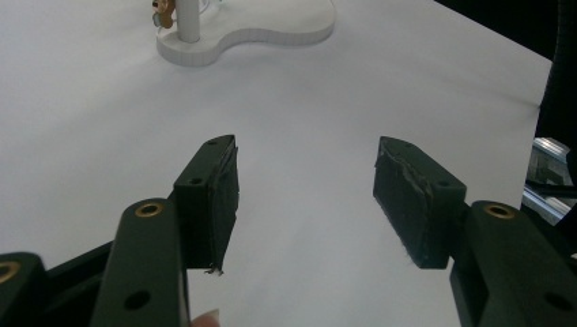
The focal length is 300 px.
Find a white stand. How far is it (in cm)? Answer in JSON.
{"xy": [279, 22], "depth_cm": 33.2}
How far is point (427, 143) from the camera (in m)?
0.290
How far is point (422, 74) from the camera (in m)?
0.365
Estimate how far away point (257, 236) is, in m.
0.194
